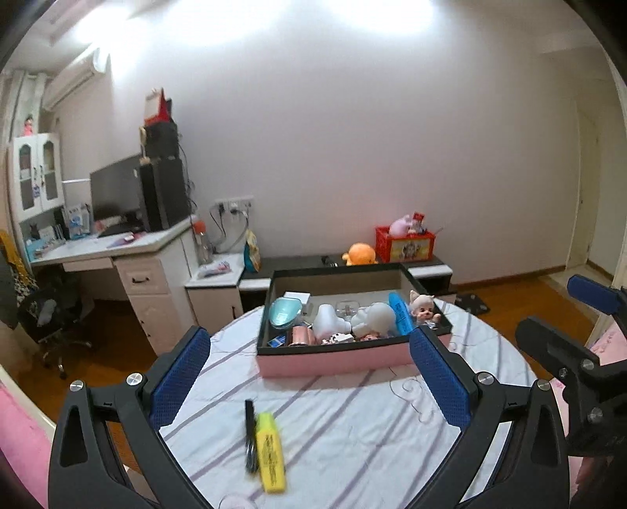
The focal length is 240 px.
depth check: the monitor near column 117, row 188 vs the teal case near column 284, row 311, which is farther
monitor

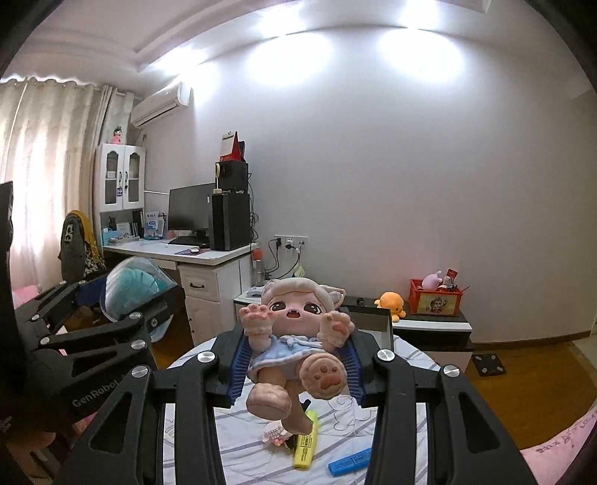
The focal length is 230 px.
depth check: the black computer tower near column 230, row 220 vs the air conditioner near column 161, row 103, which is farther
air conditioner

